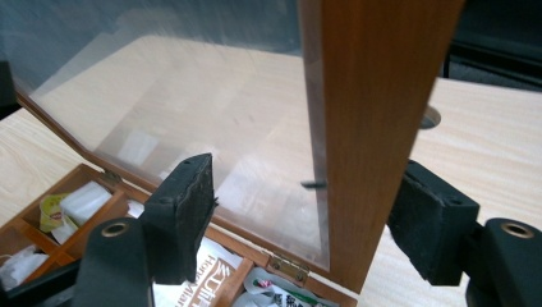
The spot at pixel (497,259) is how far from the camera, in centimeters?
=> It's 5.4 centimeters away.
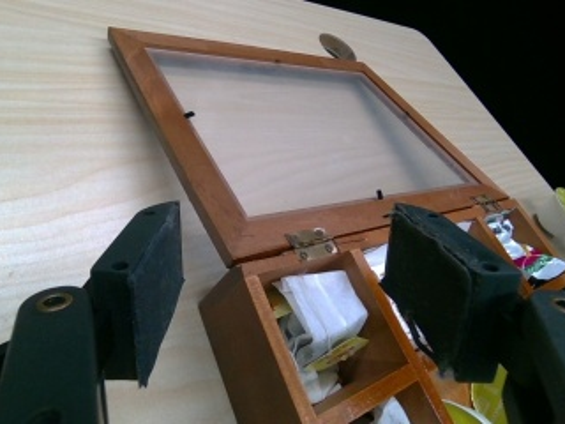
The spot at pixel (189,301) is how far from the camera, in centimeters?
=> It's 18.8 centimeters away.
